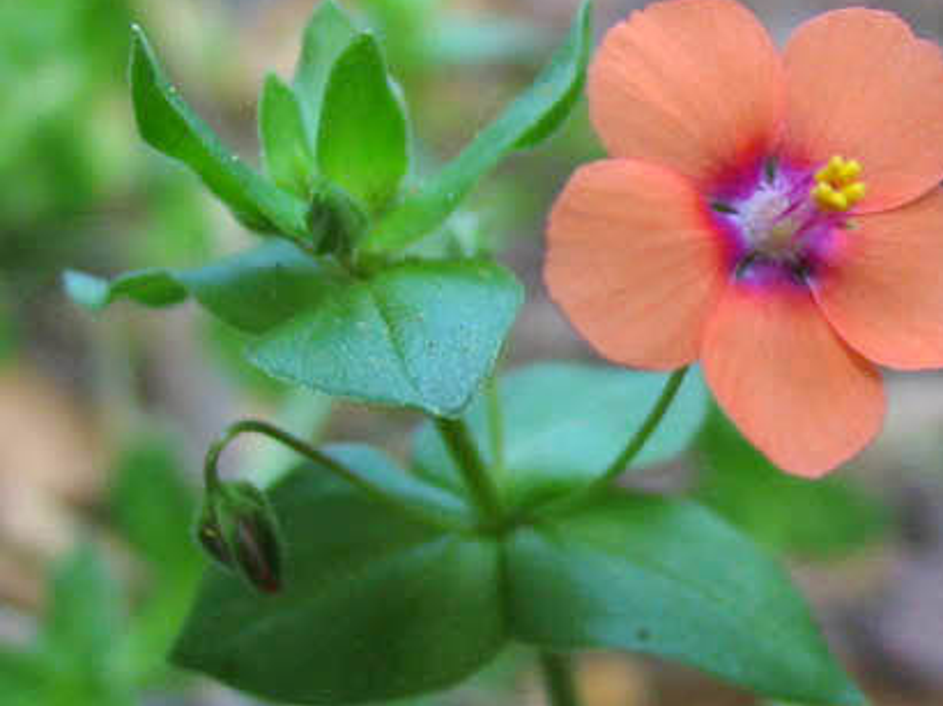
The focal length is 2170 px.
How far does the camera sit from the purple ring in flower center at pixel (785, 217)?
Approx. 55 mm
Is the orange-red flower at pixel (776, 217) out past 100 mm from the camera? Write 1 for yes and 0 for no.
0
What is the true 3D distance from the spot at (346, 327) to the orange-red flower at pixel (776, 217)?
Approx. 11 mm
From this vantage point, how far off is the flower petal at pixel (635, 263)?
Approx. 51 mm
